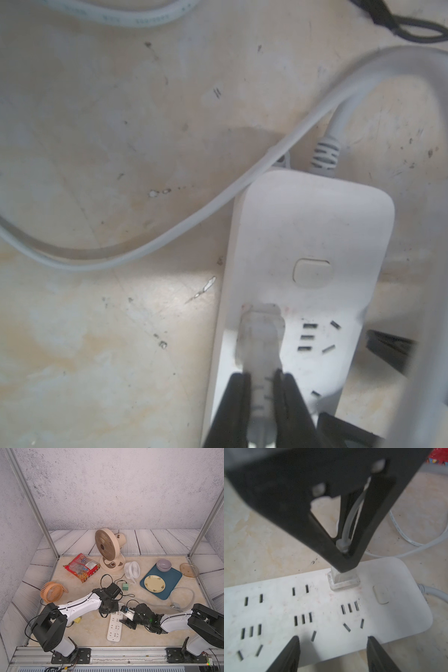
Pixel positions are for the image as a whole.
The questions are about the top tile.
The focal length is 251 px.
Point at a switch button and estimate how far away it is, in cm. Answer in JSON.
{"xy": [312, 273], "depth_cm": 10.6}
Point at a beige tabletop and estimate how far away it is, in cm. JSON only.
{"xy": [43, 136], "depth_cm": 9.8}
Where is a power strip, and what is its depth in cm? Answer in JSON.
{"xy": [313, 225], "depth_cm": 10.1}
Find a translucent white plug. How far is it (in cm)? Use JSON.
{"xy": [261, 338], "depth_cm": 9.7}
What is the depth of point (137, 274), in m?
0.122
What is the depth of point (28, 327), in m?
0.118
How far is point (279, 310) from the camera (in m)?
0.108
